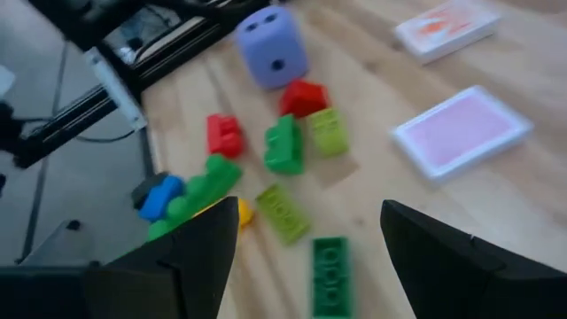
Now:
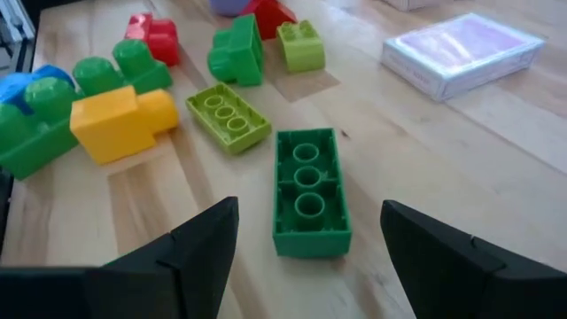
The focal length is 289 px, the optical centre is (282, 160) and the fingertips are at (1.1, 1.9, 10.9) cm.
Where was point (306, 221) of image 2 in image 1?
[330, 308]
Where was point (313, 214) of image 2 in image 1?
[334, 303]
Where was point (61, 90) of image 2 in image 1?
[185, 206]
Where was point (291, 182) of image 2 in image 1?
[321, 276]
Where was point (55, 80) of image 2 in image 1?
[180, 201]
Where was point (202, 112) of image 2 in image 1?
[266, 209]
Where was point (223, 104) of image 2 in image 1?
[278, 203]
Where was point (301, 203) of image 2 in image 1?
[328, 294]
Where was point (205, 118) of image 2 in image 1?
[268, 214]
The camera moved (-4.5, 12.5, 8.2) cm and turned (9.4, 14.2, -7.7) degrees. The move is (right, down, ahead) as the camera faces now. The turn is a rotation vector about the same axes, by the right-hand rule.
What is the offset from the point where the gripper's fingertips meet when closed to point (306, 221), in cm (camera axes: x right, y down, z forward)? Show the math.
In image 1: (330, 308)
Lens distortion: small
Without the rotation = (330, 308) rotated by (-9.4, -14.2, 7.7) degrees = (233, 374)
Shift in y = 374 - 221 = 153 px
Pixels from centre = 374 - 160 = 214 px
Depth = (focal length * move down - pixels from centre * move ahead) / shift = (289 * 12.5 - 214 * 8.2) / 153 = (3612.5 - 1754.8) / 153 = 1857.7 / 153 = 12.1 cm
Right of the camera = (x - centre x) * depth / focal length = (306 - 282) * 12.1 / 289 = 1.0 cm
Down from the camera = (y - centre y) * depth / focal length = (221 - 160) * 12.1 / 289 = 2.6 cm
Offset = (right, down, depth) - fingertips = (1.0, 2.6, 12.1) - (1.1, 1.9, 10.9) = (-0.1, 0.7, 1.2) cm
Is that point where the fingertips would close? maybe
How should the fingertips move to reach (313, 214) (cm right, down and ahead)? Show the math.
In image 1: (334, 303)
Lens distortion: small
Without the rotation = (334, 303) rotated by (-9.4, -14.2, 7.7) degrees = (239, 368)
Shift in y = 368 - 214 = 154 px
Pixels from centre = 368 - 160 = 208 px
Depth = (focal length * move down - pixels from centre * move ahead) / shift = (289 * 12.5 - 208 * 8.2) / 154 = (3612.5 - 1705.6) / 154 = 1906.9 / 154 = 12.4 cm
Right of the camera = (x - centre x) * depth / focal length = (313 - 282) * 12.4 / 289 = 1.3 cm
Down from the camera = (y - centre y) * depth / focal length = (214 - 160) * 12.4 / 289 = 2.3 cm
Offset = (right, down, depth) - fingertips = (1.3, 2.3, 12.4) - (1.1, 1.9, 10.9) = (0.2, 0.4, 1.5) cm
Is that point where the fingertips would close? maybe
